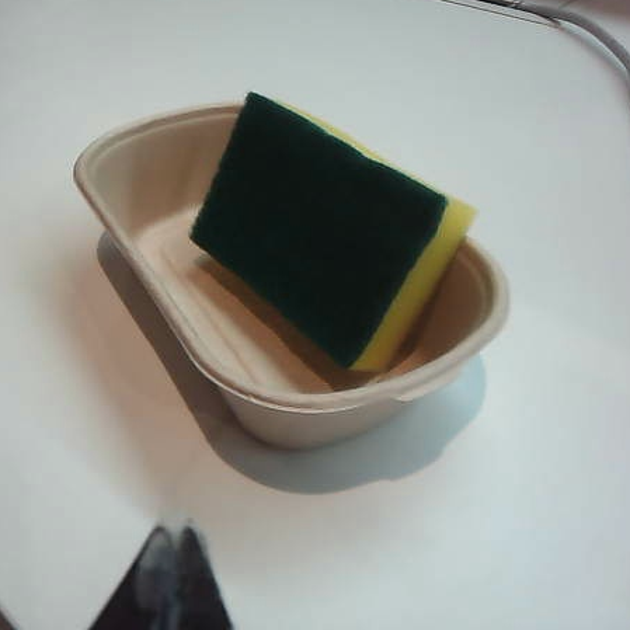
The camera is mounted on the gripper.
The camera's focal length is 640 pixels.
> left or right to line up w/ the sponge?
Right
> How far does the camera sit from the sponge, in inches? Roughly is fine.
9 inches
